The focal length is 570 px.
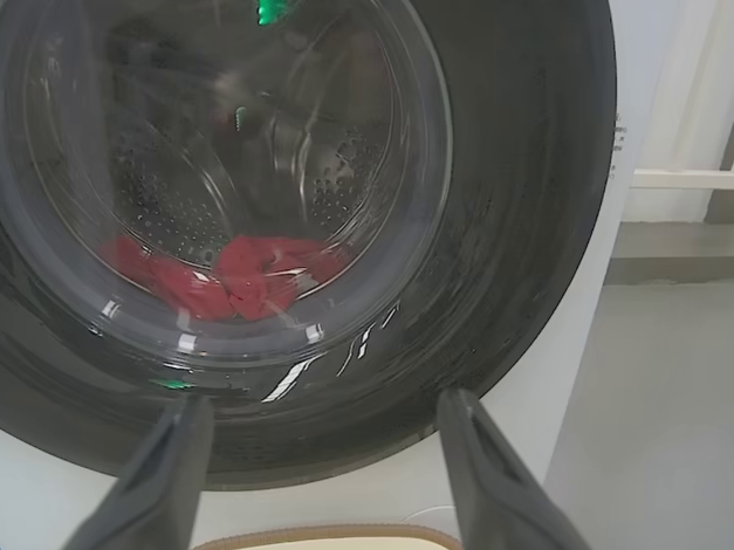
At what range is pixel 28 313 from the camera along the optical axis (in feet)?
1.323

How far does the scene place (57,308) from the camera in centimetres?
41.9

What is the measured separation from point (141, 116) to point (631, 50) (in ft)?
1.086

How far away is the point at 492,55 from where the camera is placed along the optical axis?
1.259 ft

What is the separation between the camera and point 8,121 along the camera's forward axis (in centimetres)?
37.3

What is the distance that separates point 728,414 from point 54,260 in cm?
108.4

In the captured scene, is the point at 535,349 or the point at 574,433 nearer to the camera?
the point at 535,349

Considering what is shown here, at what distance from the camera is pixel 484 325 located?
432mm

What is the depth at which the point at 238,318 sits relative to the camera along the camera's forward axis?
47.4cm

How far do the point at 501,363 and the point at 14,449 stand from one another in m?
0.380

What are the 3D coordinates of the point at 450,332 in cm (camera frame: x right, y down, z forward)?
(6.4, 4.6, 44.0)

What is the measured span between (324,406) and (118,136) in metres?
0.253

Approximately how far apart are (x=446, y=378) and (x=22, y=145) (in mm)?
343

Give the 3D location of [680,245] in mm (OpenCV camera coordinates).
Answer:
(789, -72, 1477)

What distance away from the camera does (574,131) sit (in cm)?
37.9

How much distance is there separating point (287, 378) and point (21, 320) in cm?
20.1

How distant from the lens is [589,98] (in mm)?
366

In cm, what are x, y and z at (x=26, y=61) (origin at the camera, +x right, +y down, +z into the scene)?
(-21.8, -13.7, 37.2)

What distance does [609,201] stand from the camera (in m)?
0.430

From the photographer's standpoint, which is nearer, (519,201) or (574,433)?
(519,201)
